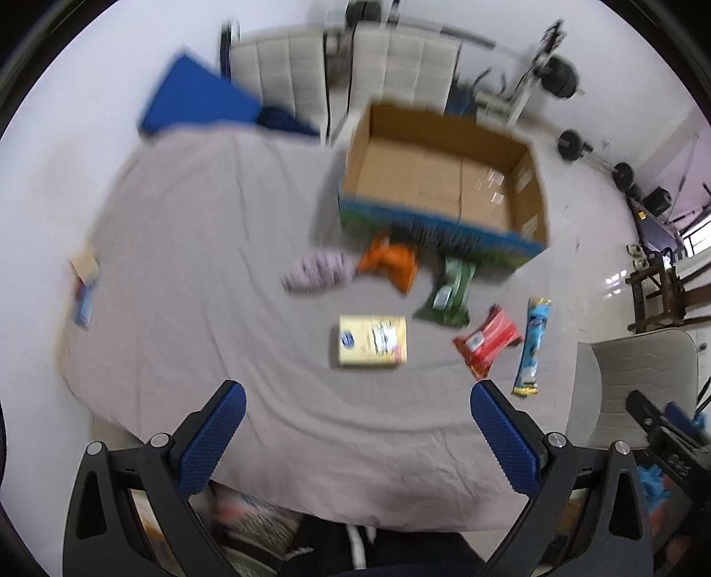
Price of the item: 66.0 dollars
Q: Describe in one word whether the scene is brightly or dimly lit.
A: Bright
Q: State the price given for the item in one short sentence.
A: The item's price is 66.0 dollars.
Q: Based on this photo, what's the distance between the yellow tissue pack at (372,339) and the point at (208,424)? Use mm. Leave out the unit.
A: 265
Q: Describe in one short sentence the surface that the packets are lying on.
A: The packets are lying on a surface covered with a greyish cloth.
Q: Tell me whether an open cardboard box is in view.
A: Yes, there is one.
